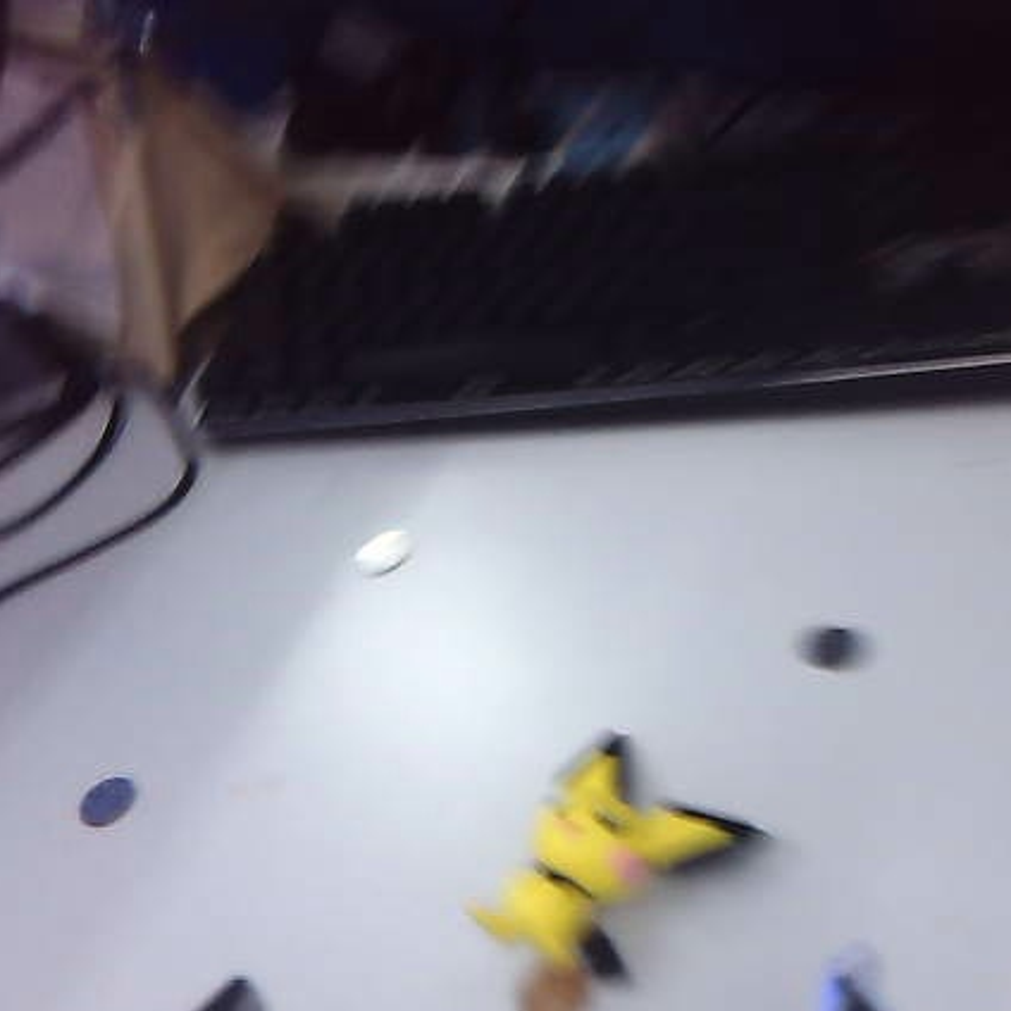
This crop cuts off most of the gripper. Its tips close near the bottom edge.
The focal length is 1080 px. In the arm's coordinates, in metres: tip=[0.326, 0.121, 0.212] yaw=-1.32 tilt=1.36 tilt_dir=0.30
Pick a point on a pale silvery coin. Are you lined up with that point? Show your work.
Pale silvery coin: at (385, 554)
Going straight down, the gripper lands: below the picture
Error right in the picture ≈ -0.139 m
Error up in the picture ≈ 0.265 m
Picture right, in the arm's axes = (cos(yaw), sin(yaw)) = (cos(-1.32), sin(-1.32)) = (0.248, -0.969)
Picture up, in the arm's axes = (-sin(yaw), cos(yaw)) = (0.969, 0.248)
Move = error right · picture right + error up · picture up = -0.139 · (0.248, -0.969) + 0.265 · (0.969, 0.248) = (0.222, 0.200) m
New position = tip + move = (0.326, 0.121) + (0.222, 0.200) = (0.548, 0.321) m
Length of the move = √(0.222² + 0.200²) = 0.299 m
Lined up (within 0.02 m)? 0.299 ≥ 0.02, so no
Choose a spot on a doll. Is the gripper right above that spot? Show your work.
Doll: at (594, 873)
Going straight down, the gripper lands: below the picture
Error right in the picture ≈ -0.043 m
Error up in the picture ≈ 0.111 m
Picture right, in the arm's axes = (cos(yaw), sin(yaw)) = (cos(-1.32), sin(-1.32)) = (0.248, -0.969)
Picture up, in the arm's axes = (-sin(yaw), cos(yaw)) = (0.969, 0.248)
Move = error right · picture right + error up · picture up = -0.043 · (0.248, -0.969) + 0.111 · (0.969, 0.248) = (0.097, 0.069) m
New position = tip + move = (0.326, 0.121) + (0.097, 0.069) = (0.423, 0.190) m
Length of the move = √(0.097² + 0.069²) = 0.119 m
Lined up (within 0.02 m)? 0.119 ≥ 0.02, so no
